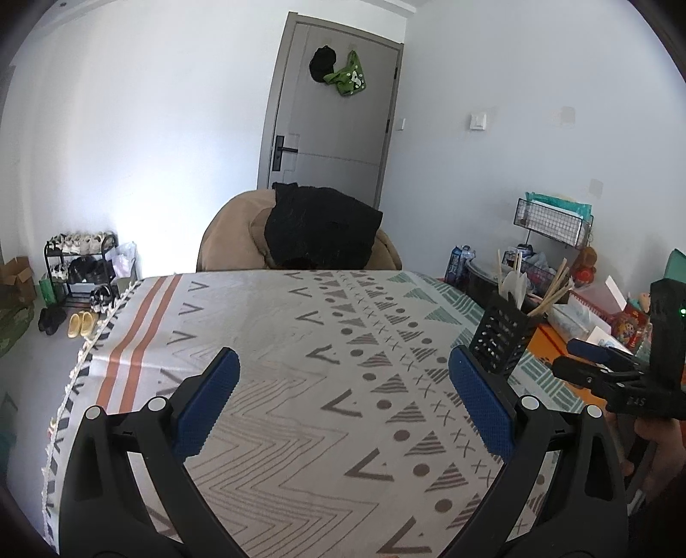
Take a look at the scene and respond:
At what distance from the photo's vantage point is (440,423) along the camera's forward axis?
0.827ft

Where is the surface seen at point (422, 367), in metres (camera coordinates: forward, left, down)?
(0.343, -0.113, 0.130)

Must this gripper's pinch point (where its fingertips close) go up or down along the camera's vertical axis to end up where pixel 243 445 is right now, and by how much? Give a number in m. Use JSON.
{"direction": "down", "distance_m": 0.126}

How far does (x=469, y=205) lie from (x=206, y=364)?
122.3cm

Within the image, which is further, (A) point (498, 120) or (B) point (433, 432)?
(A) point (498, 120)

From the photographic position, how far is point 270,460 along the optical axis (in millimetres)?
189

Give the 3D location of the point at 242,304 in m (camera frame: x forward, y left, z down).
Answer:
(0.416, 0.168, 0.049)

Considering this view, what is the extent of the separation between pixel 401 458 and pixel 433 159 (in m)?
1.462

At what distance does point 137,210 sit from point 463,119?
1999mm

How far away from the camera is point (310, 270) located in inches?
23.40

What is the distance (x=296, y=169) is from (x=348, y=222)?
1.132 metres

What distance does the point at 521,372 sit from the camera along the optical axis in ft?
1.109

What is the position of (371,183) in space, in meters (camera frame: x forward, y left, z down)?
(1.840, -0.213, -0.669)

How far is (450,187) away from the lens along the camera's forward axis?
4.019ft

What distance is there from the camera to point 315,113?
1.475m

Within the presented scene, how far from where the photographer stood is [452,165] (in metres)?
1.199

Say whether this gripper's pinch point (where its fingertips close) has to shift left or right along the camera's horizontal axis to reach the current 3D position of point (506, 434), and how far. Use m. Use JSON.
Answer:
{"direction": "right", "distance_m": 0.050}

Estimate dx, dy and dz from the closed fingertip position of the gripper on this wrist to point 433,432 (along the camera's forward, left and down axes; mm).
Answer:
(111, -101, 139)

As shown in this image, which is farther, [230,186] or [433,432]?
[230,186]

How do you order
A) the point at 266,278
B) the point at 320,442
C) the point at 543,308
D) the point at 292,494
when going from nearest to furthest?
the point at 292,494 → the point at 320,442 → the point at 543,308 → the point at 266,278

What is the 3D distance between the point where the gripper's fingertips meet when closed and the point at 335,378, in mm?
197

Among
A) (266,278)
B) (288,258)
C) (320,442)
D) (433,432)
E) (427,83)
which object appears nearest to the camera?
(320,442)

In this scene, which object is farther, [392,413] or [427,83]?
[427,83]

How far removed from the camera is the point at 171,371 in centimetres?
24.8

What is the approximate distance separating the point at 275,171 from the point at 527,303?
1596 mm

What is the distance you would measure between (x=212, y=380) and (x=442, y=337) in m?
0.402

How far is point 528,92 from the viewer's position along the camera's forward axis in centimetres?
69.2
